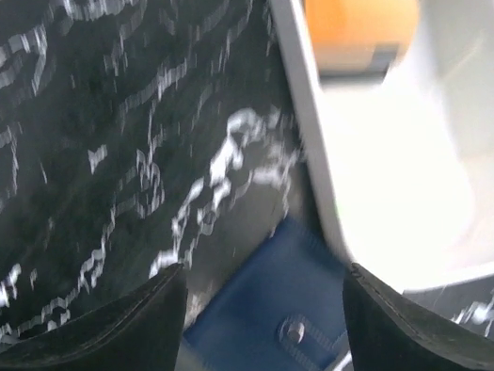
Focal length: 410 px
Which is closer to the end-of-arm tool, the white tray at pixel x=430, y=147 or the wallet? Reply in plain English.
It's the wallet.

